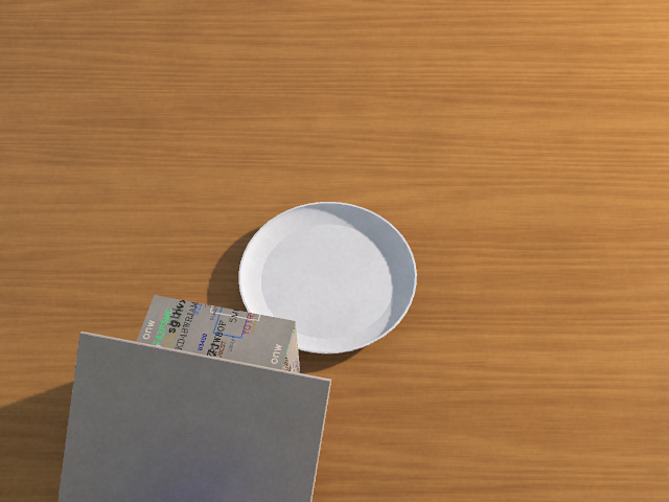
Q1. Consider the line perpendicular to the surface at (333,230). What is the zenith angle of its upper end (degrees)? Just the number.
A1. 0

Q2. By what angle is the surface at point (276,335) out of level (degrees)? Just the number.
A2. 0

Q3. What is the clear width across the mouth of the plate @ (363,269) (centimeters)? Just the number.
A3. 13.6

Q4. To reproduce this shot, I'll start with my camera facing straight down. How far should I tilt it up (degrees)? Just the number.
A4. 34

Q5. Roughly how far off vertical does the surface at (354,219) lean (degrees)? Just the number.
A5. 68

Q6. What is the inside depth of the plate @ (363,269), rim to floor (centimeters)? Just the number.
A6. 0.9

